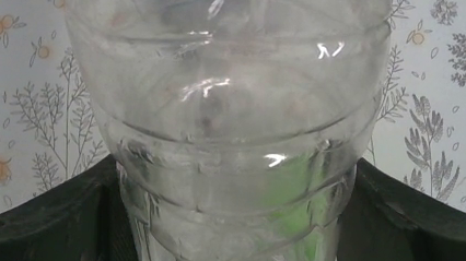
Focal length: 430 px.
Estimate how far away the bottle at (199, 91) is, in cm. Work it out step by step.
Actual size ≈ 20.0 cm
Edges: (90, 91), (381, 91)
Apparent size = 381 − 90 = 291 px
Depth = focal length × actual size ÷ apparent size = 430 × 20.0 ÷ 291 = 29.6 cm
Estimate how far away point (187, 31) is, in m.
0.302
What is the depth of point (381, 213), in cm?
8.4
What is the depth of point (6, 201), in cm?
30.1
